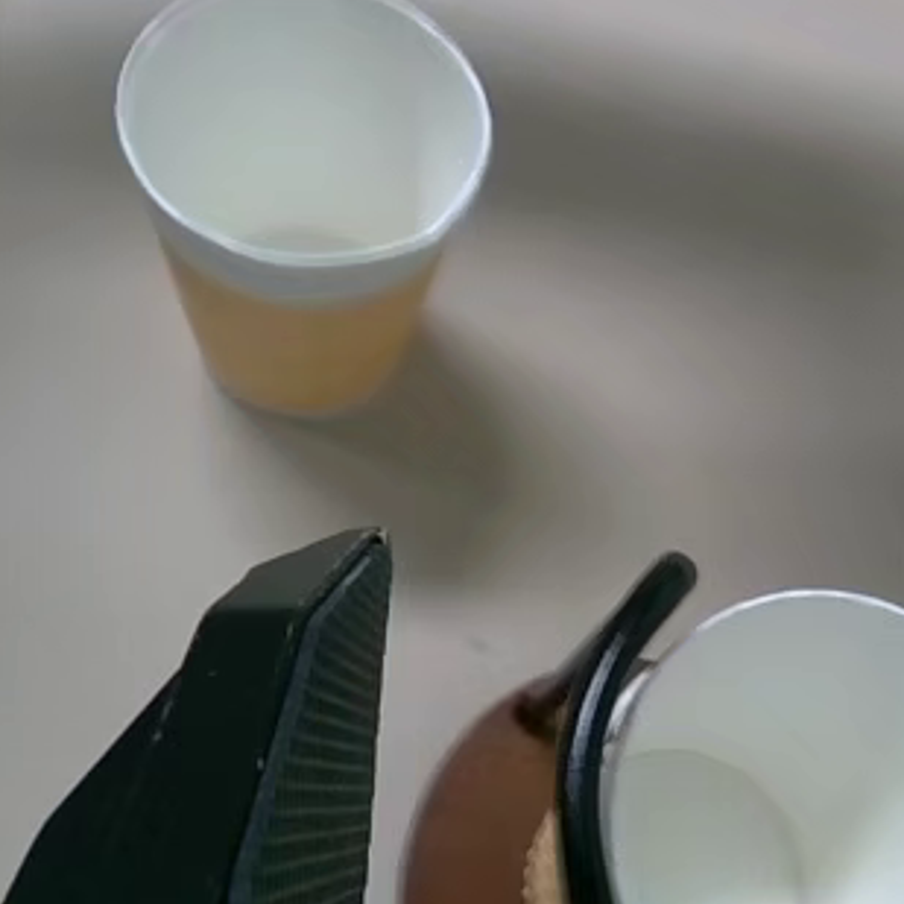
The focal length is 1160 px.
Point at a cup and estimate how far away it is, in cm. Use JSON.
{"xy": [305, 124], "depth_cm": 26.4}
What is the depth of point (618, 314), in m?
0.336
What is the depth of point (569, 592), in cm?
29.9
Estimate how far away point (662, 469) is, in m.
0.319
